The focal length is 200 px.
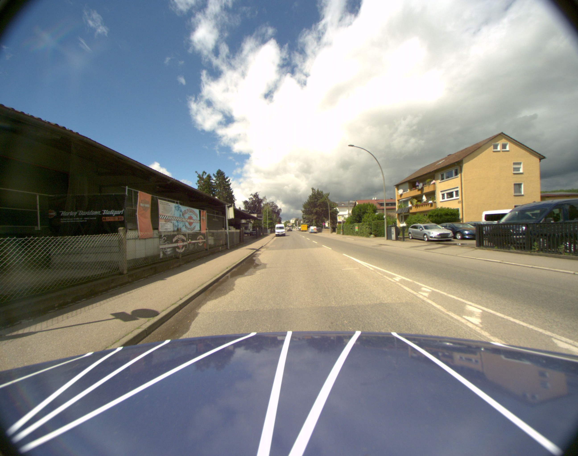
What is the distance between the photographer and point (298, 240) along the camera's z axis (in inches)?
1045

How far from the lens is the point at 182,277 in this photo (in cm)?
702

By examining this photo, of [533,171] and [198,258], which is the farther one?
[533,171]

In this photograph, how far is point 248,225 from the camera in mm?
44303

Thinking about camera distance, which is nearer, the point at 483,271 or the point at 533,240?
the point at 483,271

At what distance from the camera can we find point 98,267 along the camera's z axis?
6.85 metres

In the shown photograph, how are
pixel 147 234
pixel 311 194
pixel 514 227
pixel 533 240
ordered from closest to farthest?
pixel 147 234 → pixel 533 240 → pixel 514 227 → pixel 311 194

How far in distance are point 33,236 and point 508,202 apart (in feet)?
132

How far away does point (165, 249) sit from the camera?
23.8ft

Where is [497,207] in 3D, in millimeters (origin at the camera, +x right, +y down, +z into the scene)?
(25746, -2867, 25190)

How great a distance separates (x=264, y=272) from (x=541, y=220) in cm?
1345

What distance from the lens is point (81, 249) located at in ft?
22.3

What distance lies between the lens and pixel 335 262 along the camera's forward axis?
9.39 metres

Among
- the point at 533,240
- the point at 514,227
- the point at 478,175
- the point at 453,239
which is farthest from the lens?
the point at 478,175

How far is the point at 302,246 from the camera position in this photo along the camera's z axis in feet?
60.5

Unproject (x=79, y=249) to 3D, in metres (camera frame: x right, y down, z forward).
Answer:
(-7.07, 0.63, 6.80)

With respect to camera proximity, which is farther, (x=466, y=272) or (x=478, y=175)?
(x=478, y=175)

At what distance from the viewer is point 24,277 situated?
6.30 meters

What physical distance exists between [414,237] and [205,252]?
59.4ft

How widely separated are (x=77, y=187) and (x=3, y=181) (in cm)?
226

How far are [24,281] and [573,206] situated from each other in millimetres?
21894

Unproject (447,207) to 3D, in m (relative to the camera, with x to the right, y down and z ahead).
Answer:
(21.59, -3.12, 27.81)

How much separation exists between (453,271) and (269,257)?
28.3 feet
